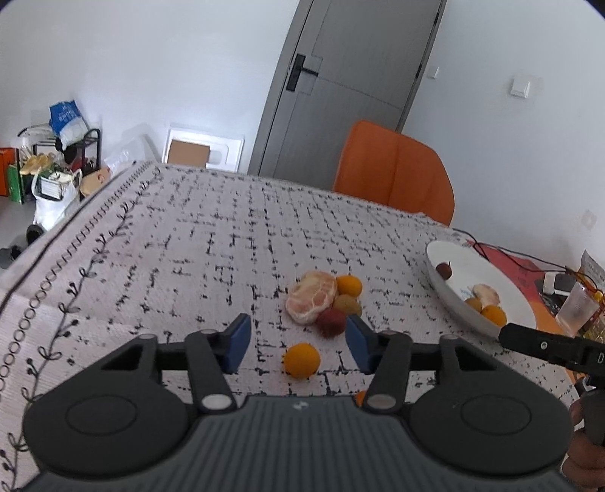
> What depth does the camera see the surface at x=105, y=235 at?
23.7 cm
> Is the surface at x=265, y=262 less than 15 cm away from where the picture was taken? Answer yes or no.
No
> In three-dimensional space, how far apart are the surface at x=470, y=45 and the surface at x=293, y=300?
168.1 cm
